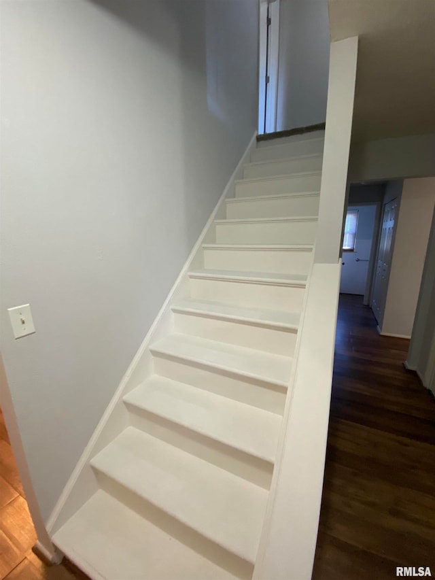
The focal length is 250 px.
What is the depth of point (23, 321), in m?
0.967
